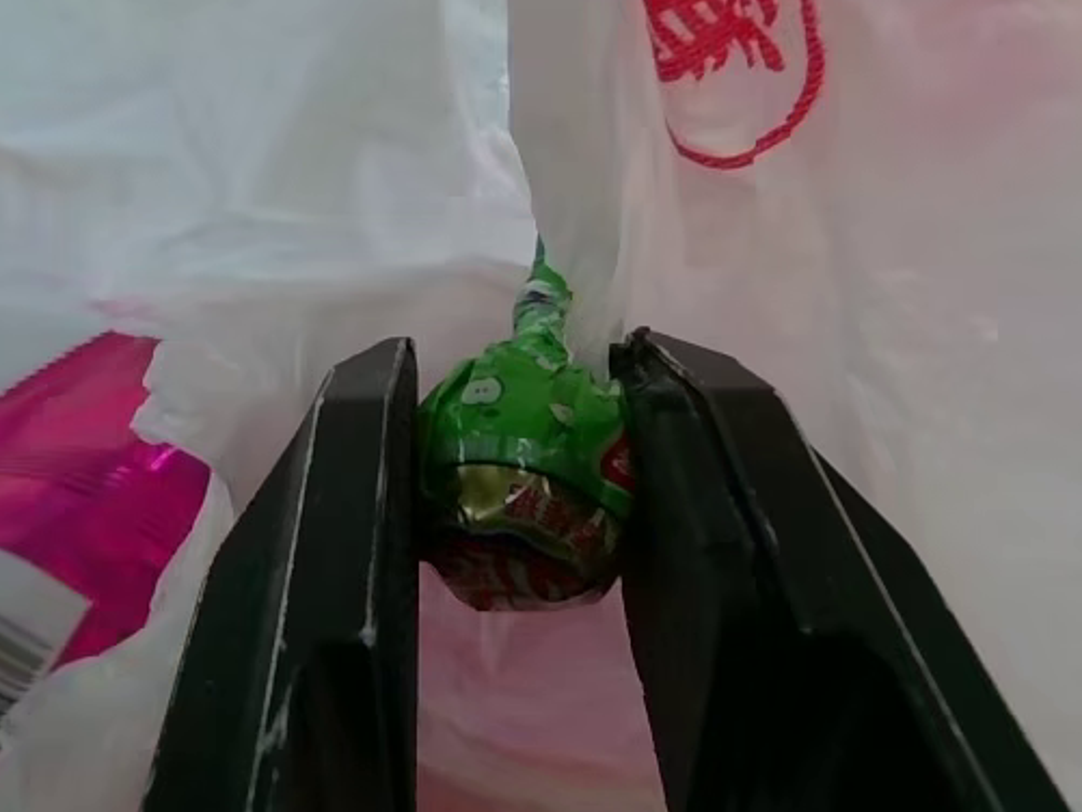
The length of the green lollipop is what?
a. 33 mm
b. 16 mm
a
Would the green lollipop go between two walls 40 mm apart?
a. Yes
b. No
a
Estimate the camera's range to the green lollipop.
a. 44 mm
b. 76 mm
b
